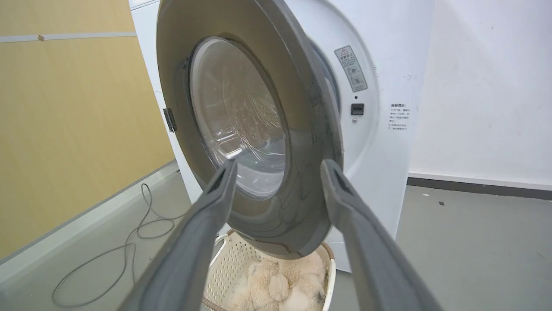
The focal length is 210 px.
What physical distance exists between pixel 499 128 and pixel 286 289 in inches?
35.14

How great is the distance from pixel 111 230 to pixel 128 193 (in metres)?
0.22

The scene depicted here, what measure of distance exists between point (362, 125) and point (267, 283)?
41.2 centimetres

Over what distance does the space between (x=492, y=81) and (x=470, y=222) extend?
0.48 m

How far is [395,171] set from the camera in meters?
0.40

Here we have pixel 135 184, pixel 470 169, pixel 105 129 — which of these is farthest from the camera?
pixel 135 184

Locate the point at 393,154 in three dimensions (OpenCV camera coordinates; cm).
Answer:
(21.9, 0.1, 39.0)

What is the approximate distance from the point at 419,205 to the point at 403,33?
73.2 centimetres

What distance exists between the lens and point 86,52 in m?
0.86

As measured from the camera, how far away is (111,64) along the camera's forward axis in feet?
3.10

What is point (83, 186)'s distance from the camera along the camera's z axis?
89.4 centimetres

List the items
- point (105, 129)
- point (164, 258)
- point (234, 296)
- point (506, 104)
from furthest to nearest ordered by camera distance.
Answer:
1. point (105, 129)
2. point (506, 104)
3. point (234, 296)
4. point (164, 258)

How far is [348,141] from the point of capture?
431mm

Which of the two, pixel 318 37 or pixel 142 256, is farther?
pixel 142 256

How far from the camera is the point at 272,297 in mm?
470

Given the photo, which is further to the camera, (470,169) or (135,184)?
(135,184)

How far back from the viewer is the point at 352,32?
34.2 cm

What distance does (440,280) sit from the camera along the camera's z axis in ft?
1.81

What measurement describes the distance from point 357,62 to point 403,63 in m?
0.07

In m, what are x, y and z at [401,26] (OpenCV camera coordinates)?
(0.188, -0.189, 0.306)

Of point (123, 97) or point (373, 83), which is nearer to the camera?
point (373, 83)

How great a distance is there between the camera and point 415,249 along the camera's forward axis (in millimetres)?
646

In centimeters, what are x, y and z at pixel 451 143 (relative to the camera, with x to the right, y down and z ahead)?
(67.1, -4.1, 78.6)
